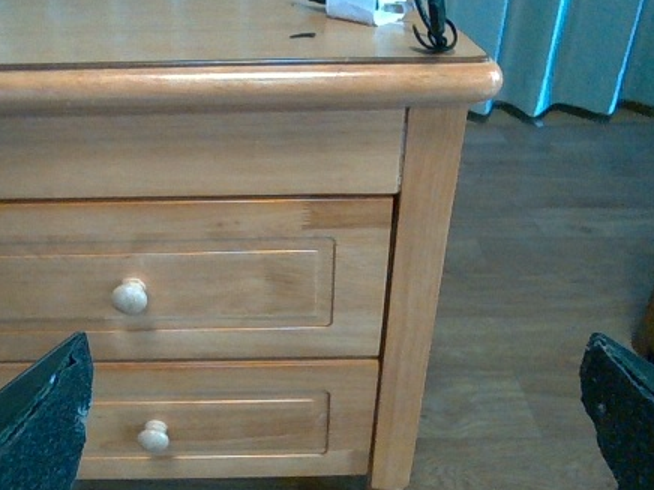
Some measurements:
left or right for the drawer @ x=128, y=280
left
